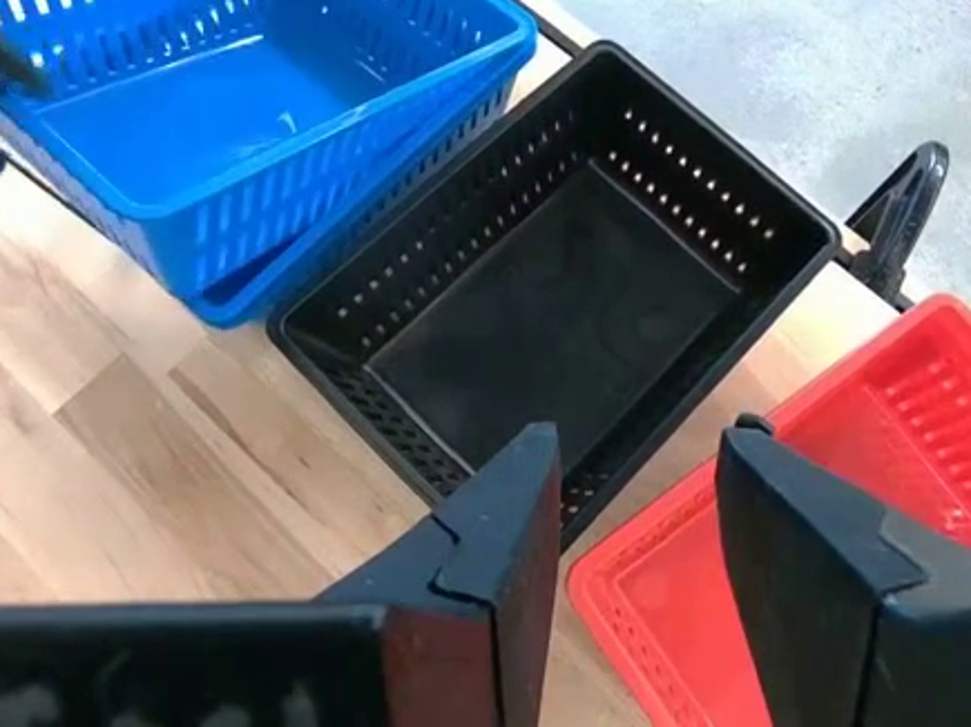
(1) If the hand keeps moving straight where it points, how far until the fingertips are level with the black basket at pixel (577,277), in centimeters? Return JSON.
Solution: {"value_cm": 21.2}
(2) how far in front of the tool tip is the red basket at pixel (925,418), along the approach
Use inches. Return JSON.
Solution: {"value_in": 6.1}
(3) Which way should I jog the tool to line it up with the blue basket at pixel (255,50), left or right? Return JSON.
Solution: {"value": "left"}
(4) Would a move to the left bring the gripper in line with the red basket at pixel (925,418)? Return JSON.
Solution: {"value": false}
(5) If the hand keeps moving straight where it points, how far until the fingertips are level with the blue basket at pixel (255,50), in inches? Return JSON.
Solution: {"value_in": 10.1}
